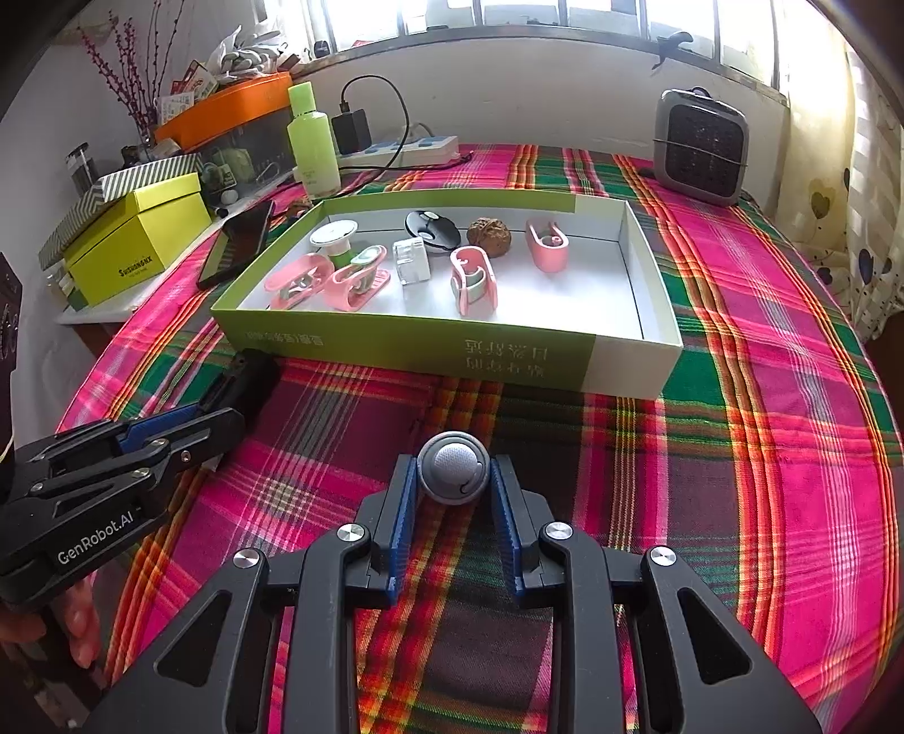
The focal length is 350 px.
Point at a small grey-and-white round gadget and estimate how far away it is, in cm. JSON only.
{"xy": [453, 462], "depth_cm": 11.4}
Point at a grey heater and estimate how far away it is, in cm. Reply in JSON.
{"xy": [701, 136], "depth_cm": 23.2}
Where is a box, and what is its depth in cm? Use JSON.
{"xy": [620, 343], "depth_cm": 11.8}
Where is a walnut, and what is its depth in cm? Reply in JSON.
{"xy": [487, 233], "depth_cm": 20.3}
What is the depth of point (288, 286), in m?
0.20
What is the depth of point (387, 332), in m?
0.14
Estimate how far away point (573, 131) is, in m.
0.45
